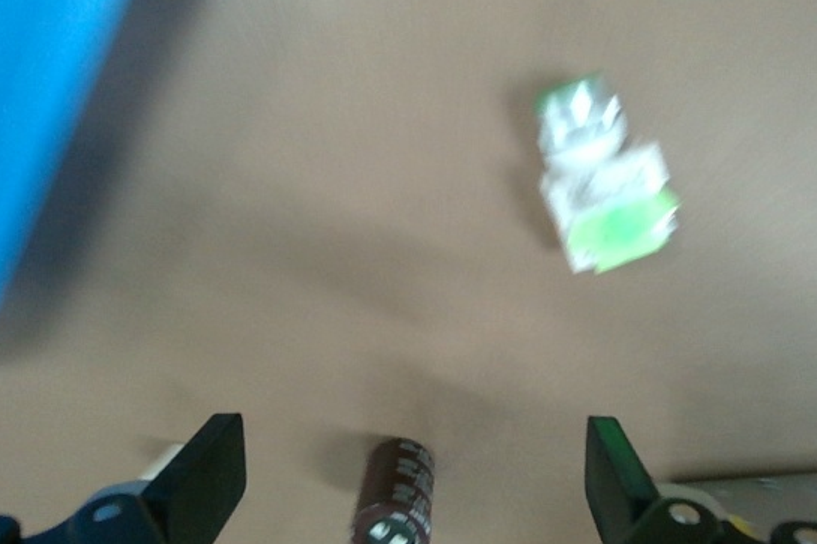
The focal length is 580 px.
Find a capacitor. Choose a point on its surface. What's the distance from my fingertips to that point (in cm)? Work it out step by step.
Where the fingertips would meet: pixel (415, 449), depth ≈ 16.4 cm
Capacitor: pixel (396, 504), depth ≈ 21.4 cm
Forward = object depth − fingertip depth = 21.4 − 16.4 = 5.0 cm
Right of the fingertips ≈ -1.0 cm
Down from the fingertips ≈ 4.0 cm
Straight-line distance = √(forward² + right² + down²) = √(5.0² + (-1.0)² + 4.0²) = 6.5 cm
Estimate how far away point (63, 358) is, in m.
0.242
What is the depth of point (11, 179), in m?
0.197
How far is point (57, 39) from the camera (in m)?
0.191
